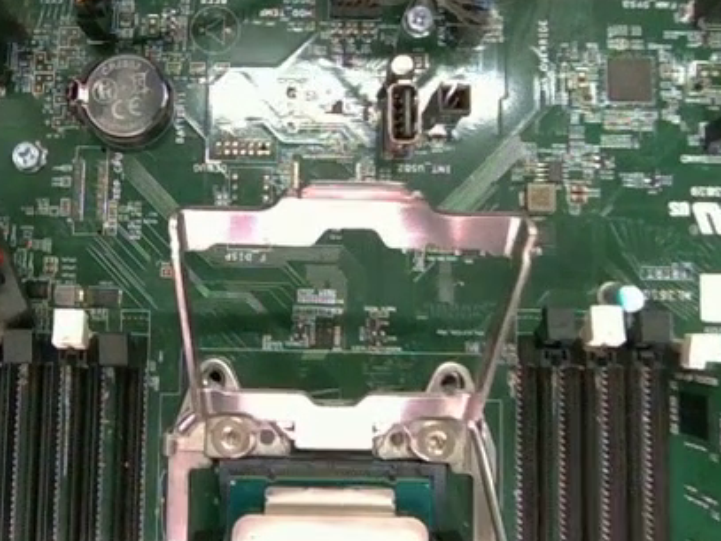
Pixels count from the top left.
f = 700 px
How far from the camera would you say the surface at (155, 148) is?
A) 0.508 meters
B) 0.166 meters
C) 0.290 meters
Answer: B)
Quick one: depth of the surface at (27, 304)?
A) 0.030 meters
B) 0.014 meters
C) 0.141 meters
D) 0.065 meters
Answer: C)
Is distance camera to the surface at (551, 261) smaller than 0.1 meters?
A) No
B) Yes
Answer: A)
